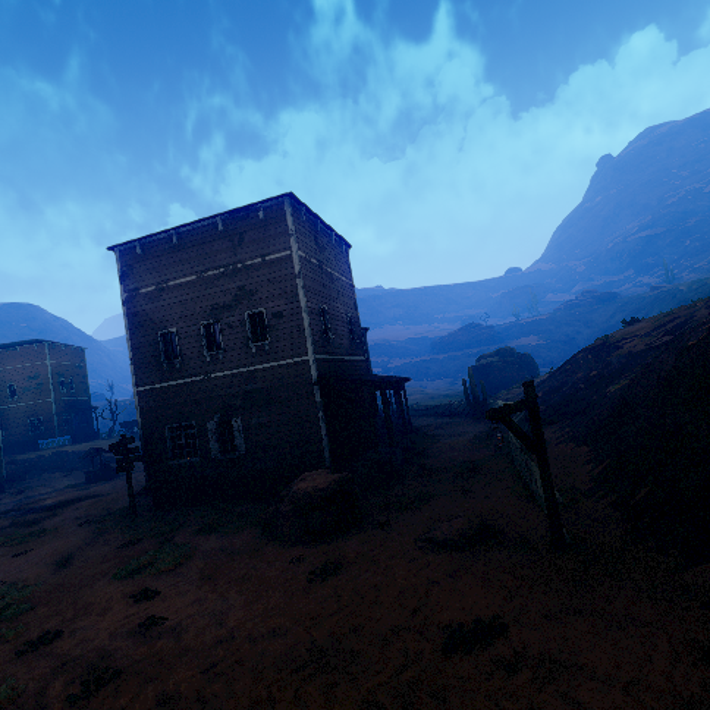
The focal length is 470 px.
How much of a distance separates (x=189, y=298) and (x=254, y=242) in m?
3.50

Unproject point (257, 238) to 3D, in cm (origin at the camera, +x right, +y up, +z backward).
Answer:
(-377, 447, -1773)

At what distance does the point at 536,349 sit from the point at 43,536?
74.9m

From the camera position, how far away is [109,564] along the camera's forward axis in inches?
495

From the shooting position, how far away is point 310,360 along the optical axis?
56.1 feet

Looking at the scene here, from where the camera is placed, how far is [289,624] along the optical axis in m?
7.74

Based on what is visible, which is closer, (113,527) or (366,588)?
(366,588)

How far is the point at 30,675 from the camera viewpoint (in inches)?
289

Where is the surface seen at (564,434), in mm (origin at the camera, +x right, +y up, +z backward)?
(7603, -2908, -17598)

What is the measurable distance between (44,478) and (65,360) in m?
16.6

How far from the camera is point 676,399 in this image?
10.2 metres

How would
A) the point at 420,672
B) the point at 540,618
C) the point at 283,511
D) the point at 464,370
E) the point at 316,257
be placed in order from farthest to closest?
the point at 464,370 → the point at 316,257 → the point at 283,511 → the point at 540,618 → the point at 420,672

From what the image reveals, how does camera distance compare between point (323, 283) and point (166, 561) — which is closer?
point (166, 561)

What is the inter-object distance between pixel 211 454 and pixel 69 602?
8.04 meters

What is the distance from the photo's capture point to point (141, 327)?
19098 mm

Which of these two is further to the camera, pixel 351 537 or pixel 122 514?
pixel 122 514

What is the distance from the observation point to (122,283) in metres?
19.3

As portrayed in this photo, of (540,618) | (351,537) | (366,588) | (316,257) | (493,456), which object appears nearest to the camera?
(540,618)

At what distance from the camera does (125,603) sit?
958 centimetres

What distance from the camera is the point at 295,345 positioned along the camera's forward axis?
56.7 feet

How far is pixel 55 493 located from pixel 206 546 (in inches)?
915

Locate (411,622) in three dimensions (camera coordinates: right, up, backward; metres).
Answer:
(0.84, -4.09, -7.26)

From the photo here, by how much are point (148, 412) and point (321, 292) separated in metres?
8.68
